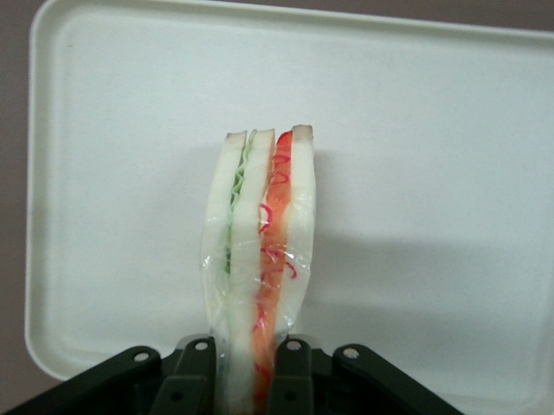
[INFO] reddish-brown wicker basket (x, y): Can't see any reddish-brown wicker basket
[INFO] estimated depth of point <280, 168> (cm): 14.1
[INFO] pale tray in view: Yes
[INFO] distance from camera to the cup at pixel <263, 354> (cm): Cup not found
